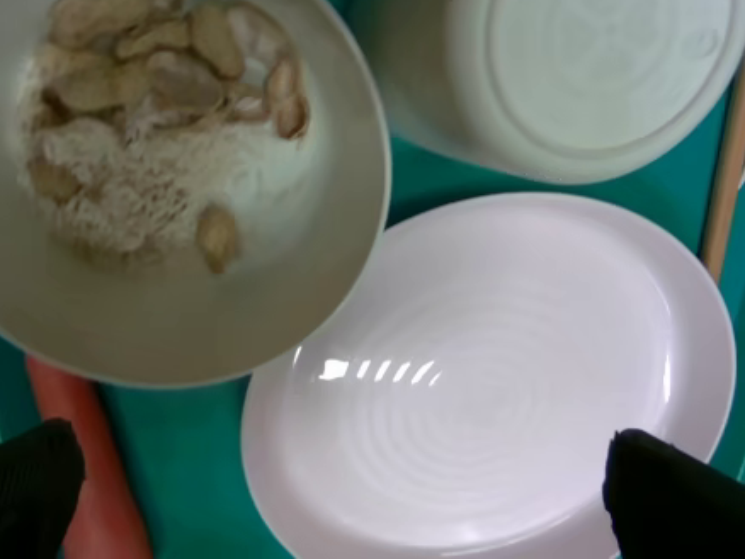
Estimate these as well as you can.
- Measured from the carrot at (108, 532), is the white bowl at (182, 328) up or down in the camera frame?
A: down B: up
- B
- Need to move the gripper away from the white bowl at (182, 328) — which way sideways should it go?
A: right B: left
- A
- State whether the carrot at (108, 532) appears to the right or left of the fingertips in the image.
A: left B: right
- A
